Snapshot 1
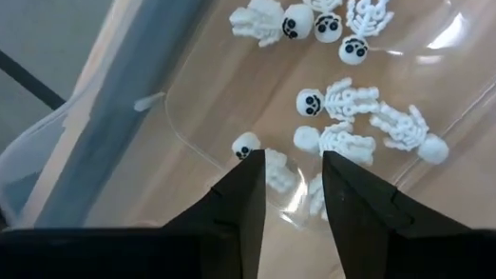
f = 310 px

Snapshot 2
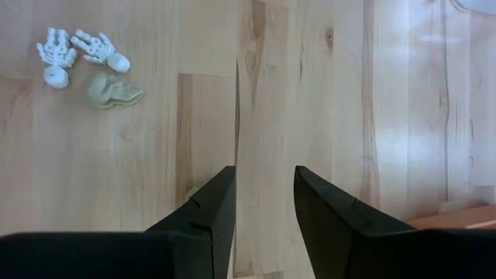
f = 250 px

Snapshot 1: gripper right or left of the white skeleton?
left
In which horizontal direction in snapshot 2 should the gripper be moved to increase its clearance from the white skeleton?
right
